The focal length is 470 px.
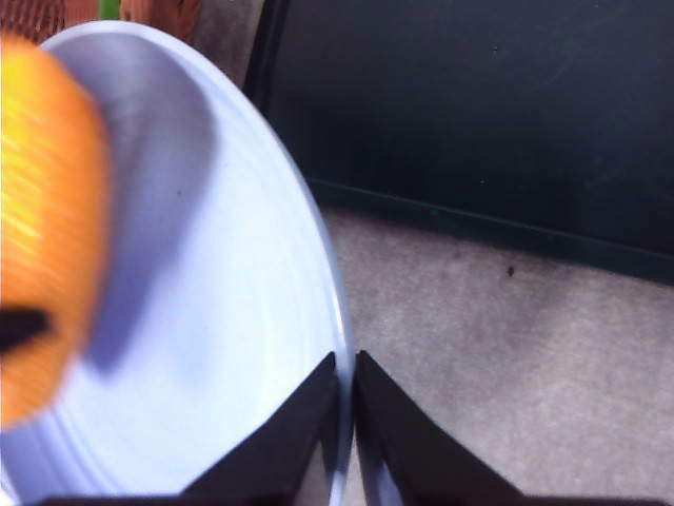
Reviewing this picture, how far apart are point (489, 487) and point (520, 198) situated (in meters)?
0.15

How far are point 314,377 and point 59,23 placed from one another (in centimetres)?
36.1

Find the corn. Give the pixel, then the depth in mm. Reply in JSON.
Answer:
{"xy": [47, 222], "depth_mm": 140}

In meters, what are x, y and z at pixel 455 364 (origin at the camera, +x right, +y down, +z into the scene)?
(0.048, 0.050, 0.209)

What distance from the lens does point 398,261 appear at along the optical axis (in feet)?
0.74

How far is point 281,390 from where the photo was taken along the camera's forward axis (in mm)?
149

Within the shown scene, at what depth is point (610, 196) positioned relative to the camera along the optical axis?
185mm

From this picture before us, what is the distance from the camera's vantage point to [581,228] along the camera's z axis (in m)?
0.19

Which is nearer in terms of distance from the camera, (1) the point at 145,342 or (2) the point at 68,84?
(2) the point at 68,84

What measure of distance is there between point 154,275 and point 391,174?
11.7cm

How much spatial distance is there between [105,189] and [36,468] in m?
0.12

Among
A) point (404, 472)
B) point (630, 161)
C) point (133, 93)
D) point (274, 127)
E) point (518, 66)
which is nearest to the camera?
point (404, 472)

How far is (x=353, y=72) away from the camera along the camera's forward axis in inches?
9.79

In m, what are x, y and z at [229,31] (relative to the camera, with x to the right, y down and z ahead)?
(-0.072, -0.137, 0.297)

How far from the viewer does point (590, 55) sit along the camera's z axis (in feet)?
0.64

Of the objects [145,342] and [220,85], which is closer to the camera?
[220,85]

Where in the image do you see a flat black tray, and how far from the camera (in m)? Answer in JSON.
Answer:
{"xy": [473, 117], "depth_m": 0.215}

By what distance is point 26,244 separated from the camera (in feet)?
0.45

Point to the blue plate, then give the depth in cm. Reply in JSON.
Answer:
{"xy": [211, 316], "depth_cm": 16.8}

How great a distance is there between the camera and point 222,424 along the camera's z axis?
0.16 metres
